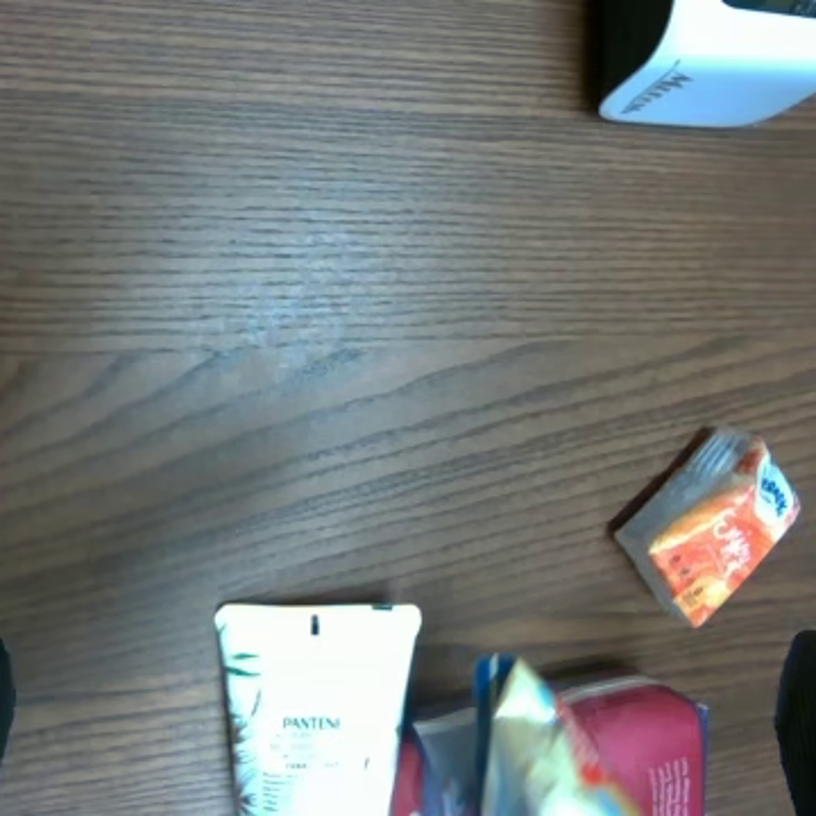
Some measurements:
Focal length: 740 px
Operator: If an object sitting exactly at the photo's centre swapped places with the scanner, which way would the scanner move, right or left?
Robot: left
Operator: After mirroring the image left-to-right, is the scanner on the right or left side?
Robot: left
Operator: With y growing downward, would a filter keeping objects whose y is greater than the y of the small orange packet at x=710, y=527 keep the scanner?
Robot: no
